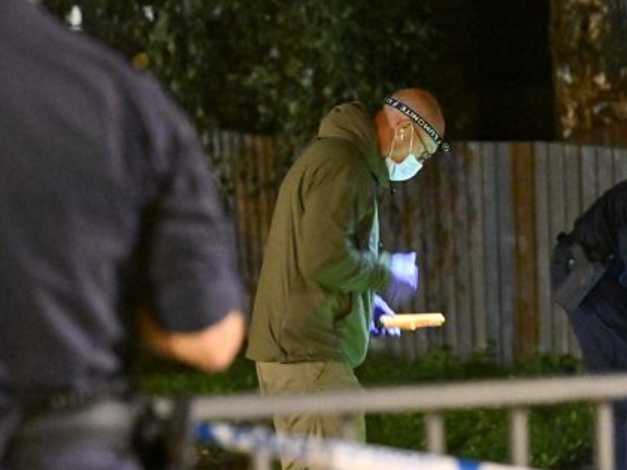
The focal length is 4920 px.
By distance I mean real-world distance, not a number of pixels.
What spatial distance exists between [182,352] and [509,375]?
1932 centimetres

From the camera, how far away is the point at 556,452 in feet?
71.5

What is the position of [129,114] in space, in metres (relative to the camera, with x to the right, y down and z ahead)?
(-0.29, -0.19, 7.70)

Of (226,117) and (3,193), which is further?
(226,117)

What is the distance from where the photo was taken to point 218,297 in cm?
796

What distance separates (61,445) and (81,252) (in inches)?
11.9

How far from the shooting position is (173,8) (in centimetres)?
2824

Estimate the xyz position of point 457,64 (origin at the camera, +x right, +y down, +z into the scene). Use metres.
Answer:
(1.20, -1.42, 41.12)

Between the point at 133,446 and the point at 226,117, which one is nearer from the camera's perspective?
the point at 133,446

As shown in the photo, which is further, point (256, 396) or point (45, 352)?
point (256, 396)

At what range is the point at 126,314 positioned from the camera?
8.04m

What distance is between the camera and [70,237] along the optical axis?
25.0ft

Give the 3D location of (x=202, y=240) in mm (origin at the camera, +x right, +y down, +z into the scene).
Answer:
(-178, 10, 7894)

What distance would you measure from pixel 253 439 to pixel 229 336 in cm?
102

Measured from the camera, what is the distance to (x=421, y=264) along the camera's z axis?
96.7 ft

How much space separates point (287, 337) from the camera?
1506 cm

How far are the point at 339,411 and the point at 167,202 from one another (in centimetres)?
153

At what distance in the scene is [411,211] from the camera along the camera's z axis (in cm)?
2943

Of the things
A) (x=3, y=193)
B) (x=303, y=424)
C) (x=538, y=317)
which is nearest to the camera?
(x=3, y=193)

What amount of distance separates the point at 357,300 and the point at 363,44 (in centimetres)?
1307

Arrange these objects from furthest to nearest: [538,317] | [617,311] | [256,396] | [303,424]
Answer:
[538,317] → [617,311] → [303,424] → [256,396]

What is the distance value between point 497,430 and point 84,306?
1501cm

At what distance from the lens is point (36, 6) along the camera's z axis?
789 centimetres
